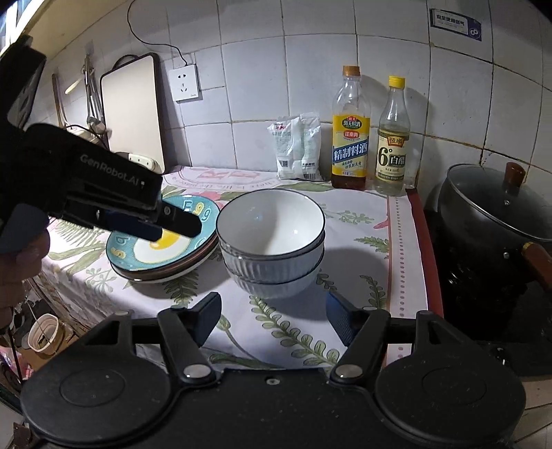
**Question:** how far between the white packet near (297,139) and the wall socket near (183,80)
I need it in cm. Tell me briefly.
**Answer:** distance from the white packet near (297,139) to the wall socket near (183,80) is roughly 33.9cm

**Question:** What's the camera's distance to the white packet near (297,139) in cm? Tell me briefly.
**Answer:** In this image, the depth of the white packet near (297,139) is roughly 51.8cm.

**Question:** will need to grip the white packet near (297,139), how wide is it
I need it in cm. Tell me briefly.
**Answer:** For the white packet near (297,139), the width is 9.8cm.

